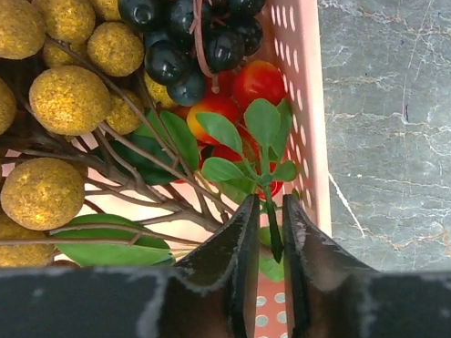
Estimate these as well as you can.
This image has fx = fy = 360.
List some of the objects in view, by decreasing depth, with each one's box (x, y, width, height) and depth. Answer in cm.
- red cherry tomato: [187, 94, 54, 52]; 16.4 cm
- red cherry tomato: [206, 71, 29, 26]; 16.4 cm
- red cherry tomato: [233, 60, 53, 50]; 15.5 cm

